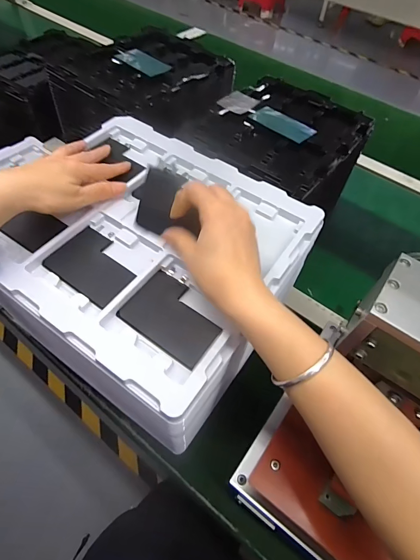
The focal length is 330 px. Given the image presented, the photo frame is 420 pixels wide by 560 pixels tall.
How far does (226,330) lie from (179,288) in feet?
0.214

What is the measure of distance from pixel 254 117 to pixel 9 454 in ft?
4.314

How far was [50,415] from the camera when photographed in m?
1.200

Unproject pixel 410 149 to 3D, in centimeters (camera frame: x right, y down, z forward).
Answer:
(50.8, -33.2, 83.7)

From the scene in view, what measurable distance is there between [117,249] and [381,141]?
800 millimetres

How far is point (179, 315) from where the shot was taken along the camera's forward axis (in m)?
0.310

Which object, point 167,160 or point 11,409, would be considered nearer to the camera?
point 167,160

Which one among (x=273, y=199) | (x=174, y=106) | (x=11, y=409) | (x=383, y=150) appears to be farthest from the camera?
(x=11, y=409)

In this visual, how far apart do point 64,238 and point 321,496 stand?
35.7 cm

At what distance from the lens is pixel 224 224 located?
0.267 meters

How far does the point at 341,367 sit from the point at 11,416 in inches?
50.35

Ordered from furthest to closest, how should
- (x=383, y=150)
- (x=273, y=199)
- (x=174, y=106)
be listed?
(x=383, y=150) > (x=174, y=106) > (x=273, y=199)

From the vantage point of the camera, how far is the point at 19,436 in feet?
3.831

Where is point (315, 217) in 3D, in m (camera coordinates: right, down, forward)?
(0.120, -0.071, 0.376)

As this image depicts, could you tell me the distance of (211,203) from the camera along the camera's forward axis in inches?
10.87

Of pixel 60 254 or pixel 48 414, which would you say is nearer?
pixel 60 254

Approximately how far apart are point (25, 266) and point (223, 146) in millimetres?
308

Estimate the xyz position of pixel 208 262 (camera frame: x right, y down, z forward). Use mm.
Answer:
(-2, -14, 268)

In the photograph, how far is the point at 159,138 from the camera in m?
0.441

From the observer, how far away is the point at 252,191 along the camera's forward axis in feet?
1.303

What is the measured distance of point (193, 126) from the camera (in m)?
0.490

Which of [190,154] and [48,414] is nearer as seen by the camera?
[190,154]

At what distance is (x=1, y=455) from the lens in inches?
44.75
